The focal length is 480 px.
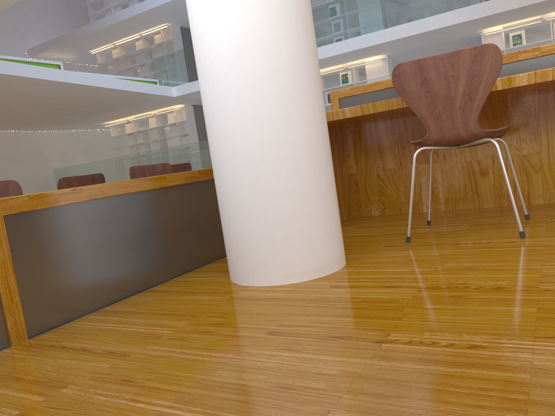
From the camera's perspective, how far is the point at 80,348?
1.24 meters

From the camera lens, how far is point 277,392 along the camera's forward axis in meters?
0.84

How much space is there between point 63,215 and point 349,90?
183 centimetres

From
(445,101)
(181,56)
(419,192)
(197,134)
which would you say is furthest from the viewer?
(197,134)

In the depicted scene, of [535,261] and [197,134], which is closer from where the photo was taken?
[535,261]

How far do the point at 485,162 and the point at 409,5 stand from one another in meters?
6.62

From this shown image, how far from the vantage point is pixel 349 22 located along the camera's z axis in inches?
342

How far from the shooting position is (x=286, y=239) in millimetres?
1546

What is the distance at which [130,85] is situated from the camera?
986 centimetres

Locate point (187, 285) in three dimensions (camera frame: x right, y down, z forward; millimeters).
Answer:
(-327, 282, 1755)

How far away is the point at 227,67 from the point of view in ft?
4.96

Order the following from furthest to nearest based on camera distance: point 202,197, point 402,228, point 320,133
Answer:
1. point 402,228
2. point 202,197
3. point 320,133

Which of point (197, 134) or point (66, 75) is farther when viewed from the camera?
point (197, 134)

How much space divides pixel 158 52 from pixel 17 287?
39.8 ft

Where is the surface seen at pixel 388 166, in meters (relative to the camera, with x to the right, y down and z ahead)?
(0.63, -0.24, 2.71)

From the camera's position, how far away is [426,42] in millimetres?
8875

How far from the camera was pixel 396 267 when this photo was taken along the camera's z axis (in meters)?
1.57

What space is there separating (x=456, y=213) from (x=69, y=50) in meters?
13.1

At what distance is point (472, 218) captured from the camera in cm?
226

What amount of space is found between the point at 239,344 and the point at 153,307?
0.52 m

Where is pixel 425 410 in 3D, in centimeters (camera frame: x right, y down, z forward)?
(22, 30, 72)

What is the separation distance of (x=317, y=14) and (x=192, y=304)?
27.9ft

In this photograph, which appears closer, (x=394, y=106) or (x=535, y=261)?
(x=535, y=261)
